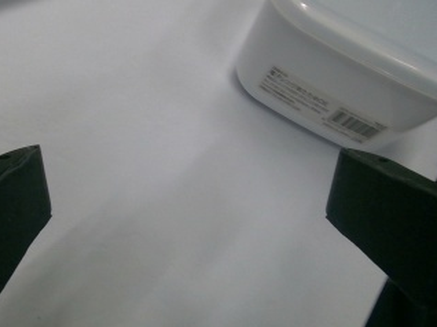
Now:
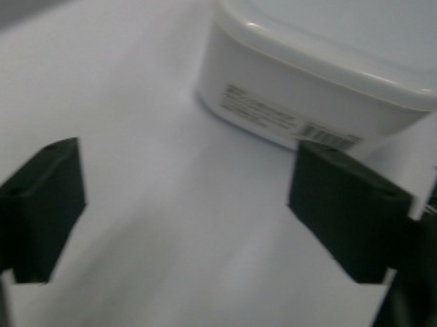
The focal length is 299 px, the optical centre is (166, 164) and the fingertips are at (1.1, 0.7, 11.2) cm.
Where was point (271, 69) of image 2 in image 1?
[317, 54]
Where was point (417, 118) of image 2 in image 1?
out of view
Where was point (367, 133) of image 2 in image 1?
[393, 122]
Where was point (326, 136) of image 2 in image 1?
[354, 123]
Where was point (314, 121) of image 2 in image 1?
[346, 107]
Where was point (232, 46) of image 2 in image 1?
[283, 26]
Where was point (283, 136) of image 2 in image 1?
[314, 120]
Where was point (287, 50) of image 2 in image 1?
[337, 36]
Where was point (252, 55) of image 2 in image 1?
[301, 39]
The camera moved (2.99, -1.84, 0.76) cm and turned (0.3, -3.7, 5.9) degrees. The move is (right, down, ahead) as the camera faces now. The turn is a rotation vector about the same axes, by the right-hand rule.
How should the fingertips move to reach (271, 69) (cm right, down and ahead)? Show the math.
Match in image 1: (317, 54)
Lens distortion: small
Without the rotation = (317, 54) rotated by (-0.3, 3.7, -5.9) degrees = (329, 36)
Shift in x = 329 - 271 = 58 px
Pixels from centre = 329 - 166 = 163 px
Depth = (focal length × move right - pixels from centre × move ahead) / shift = (299 × 2.99 - 163 × 0.76) / 58 = (894.01 - 123.88) / 58 = 770.13 / 58 = 13.3 cm
Right of the camera = (x - centre x) × depth / focal length = (271 - 166) × 13.3 / 299 = 4.7 cm
Down from the camera = (y - centre y) × depth / focal length = (69 - 164) × 13.3 / 299 = -4.2 cm
From the fingertips = (right, down, depth) - fingertips = (4.7, -4.2, 13.3) - (1.1, 0.7, 11.2) = (3.6, -4.9, 2.1) cm
Between the fingers? no
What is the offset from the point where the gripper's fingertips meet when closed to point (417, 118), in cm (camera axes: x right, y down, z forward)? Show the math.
Match in image 1: out of view, so can't triangulate
Estimated depth ≈ 12.1 cm
Right of the camera = (x - centre x) × depth / focal length = (417 - 166) × 12.1 / 299 = 10.2 cm
Down from the camera = (y - centre y) × depth / focal length = (118 - 164) × 12.1 / 299 = -1.9 cm
From the fingertips = (right, down, depth) - fingertips = (10.2, -1.9, 12.1) - (1.1, 0.7, 11.2) = (9.1, -2.6, 0.9) cm
Between the fingers? no
